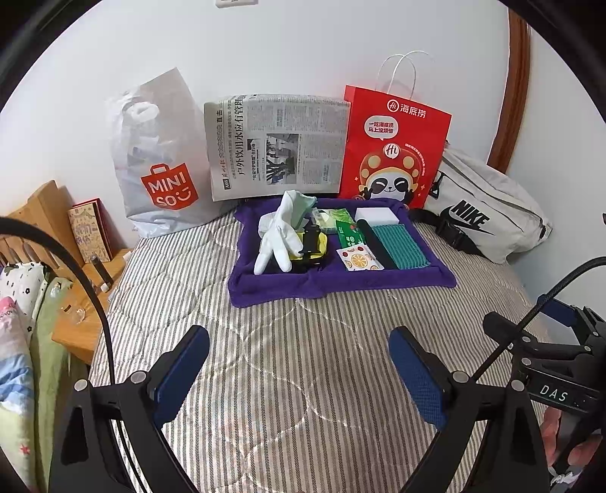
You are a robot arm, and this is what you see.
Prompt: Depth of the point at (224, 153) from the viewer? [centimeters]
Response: I'd say 37.3 cm.

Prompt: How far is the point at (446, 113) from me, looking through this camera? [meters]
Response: 0.340 m, roughly.

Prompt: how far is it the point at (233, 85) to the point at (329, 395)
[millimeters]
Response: That's roughly 561 mm.

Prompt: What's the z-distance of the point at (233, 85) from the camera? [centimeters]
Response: 36.1 cm from the camera.

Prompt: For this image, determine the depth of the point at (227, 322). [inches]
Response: The camera is 12.0 in from the point at (227, 322).

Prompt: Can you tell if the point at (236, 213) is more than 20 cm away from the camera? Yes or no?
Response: yes

